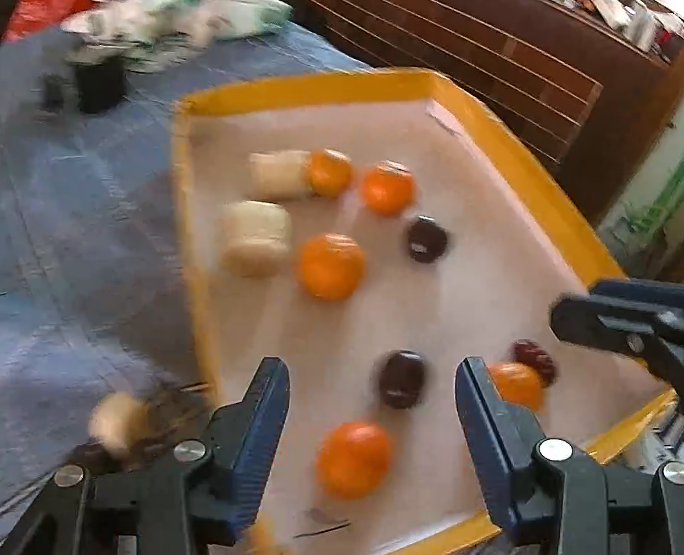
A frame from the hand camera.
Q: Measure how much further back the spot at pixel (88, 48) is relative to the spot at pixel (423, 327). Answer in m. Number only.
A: 0.071
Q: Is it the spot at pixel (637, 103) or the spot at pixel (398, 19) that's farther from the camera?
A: spot at pixel (398, 19)
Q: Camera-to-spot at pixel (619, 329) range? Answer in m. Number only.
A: 0.119
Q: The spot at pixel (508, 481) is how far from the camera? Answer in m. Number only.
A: 0.067
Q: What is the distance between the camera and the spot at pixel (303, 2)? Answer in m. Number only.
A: 1.141
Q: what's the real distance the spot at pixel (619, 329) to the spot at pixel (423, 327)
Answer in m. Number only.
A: 0.126
